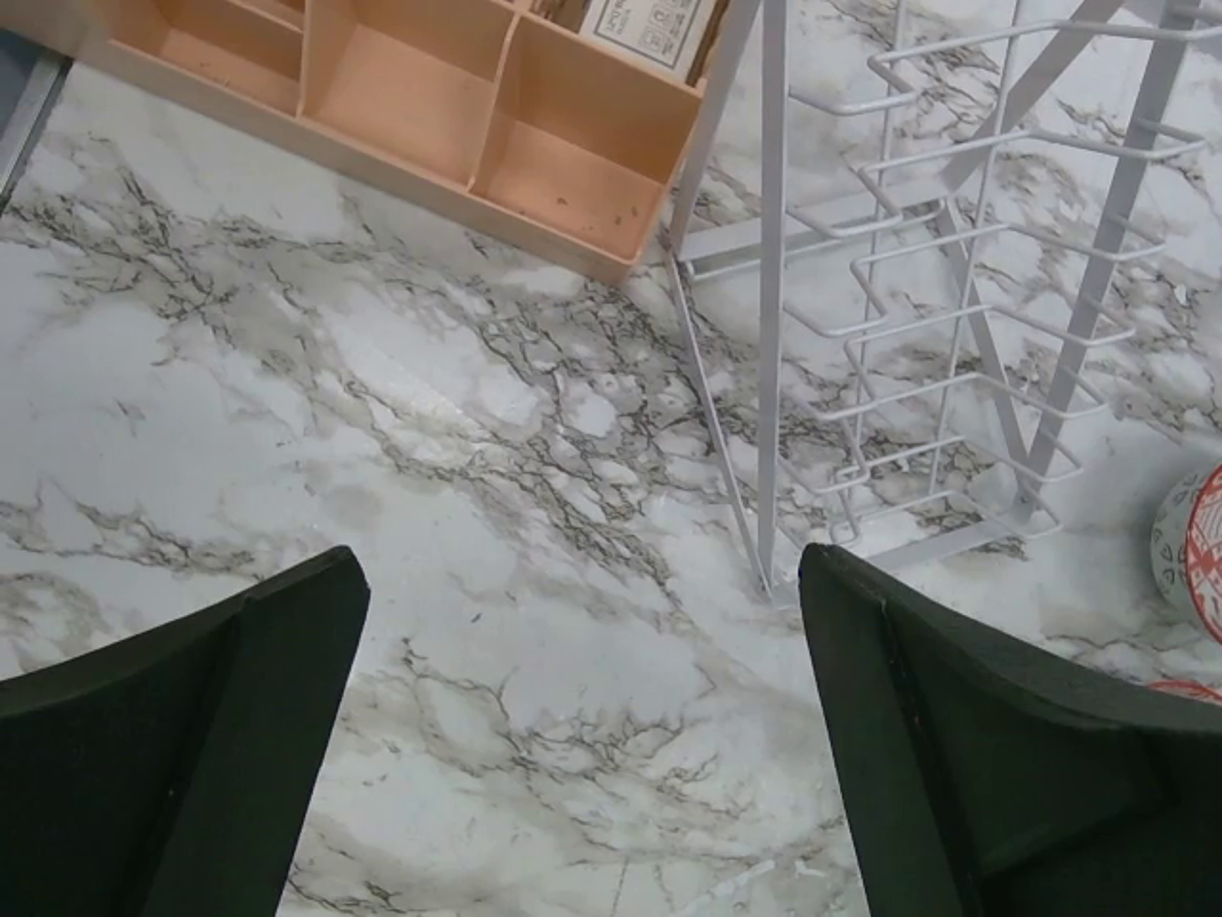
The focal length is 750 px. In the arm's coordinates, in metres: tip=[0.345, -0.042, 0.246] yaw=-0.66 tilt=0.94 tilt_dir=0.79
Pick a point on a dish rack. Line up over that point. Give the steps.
Dish rack: at (1024, 440)
Where the gripper would land: (530, 532)
Error right in the picture ≈ 0.278 m
Error up in the picture ≈ 0.048 m
Picture right, in the arm's axes = (cos(yaw), sin(yaw)) = (cos(-0.66), sin(-0.66)) = (0.790, -0.613)
Picture up, in the arm's axes = (-sin(yaw), cos(yaw)) = (0.613, 0.790)
Move = error right × picture right + error up × picture up = 0.278 × (0.790, -0.613) + 0.048 × (0.613, 0.790) = (0.249, -0.132) m
New position = tip + move = (0.345, -0.042) + (0.249, -0.132) = (0.594, -0.174) m
Length of the move = √(0.249² + (-0.132)²) = 0.282 m
Lined up before the move (within 0.02 m)? 0.282 ≥ 0.02, so no
